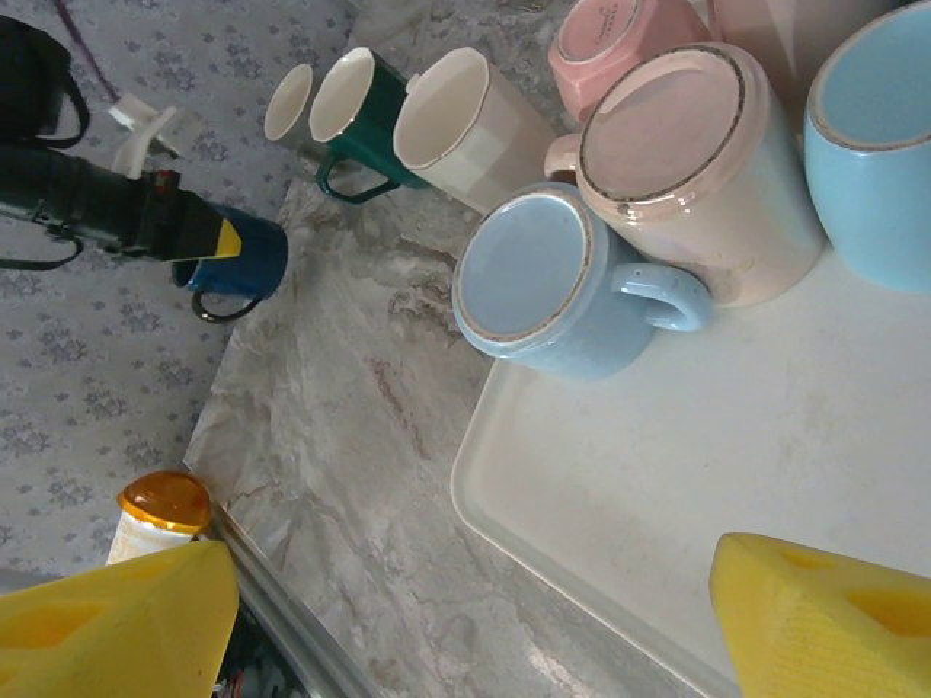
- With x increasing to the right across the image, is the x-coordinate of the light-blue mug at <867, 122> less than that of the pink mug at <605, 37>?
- No.
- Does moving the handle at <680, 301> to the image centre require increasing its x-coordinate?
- No.
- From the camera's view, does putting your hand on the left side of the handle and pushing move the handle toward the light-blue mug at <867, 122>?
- Yes.
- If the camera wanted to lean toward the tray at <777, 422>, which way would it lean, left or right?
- Right.
